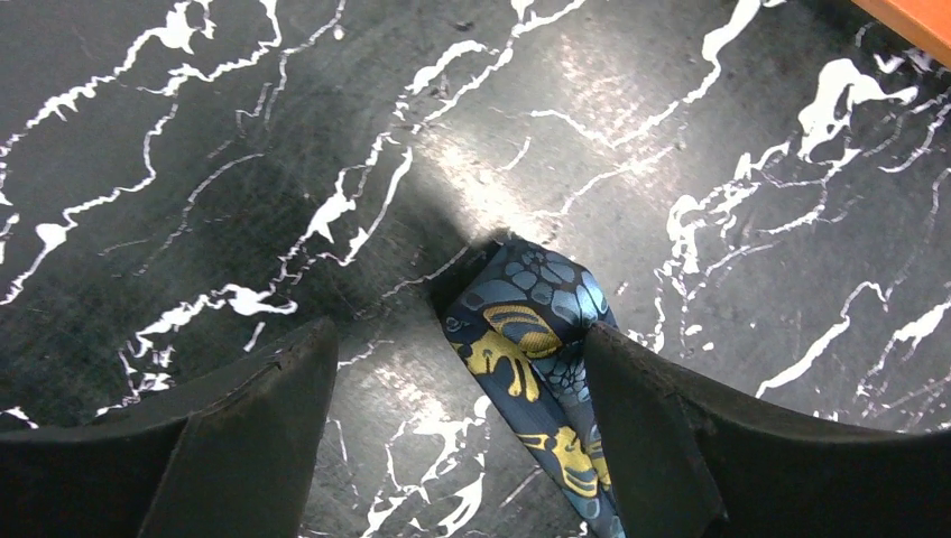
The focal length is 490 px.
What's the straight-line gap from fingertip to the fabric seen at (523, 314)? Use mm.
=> 22mm
